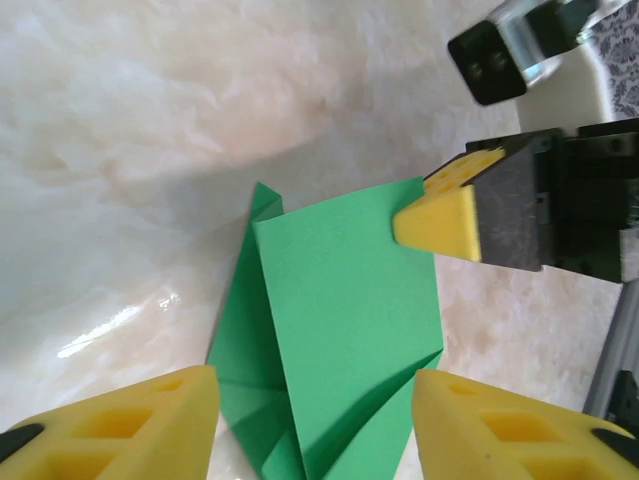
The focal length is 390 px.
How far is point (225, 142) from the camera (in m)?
0.20
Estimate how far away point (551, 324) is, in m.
0.38
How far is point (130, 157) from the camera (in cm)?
16.7
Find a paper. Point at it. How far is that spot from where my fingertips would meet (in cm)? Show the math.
Where the fingertips would meet: at (316, 387), depth: about 9.4 cm
Paper: at (316, 372), depth: about 16.2 cm
Forward = object depth - fingertip depth = 16.2 - 9.4 = 6.8 cm
Right of the fingertips: about 0.0 cm
Down from the fingertips: about 1.9 cm
Total distance = sqrt(forward^2 + right^2 + down^2) = sqrt(6.8^2 + 0.0^2 + 1.9^2) = 7.1 cm
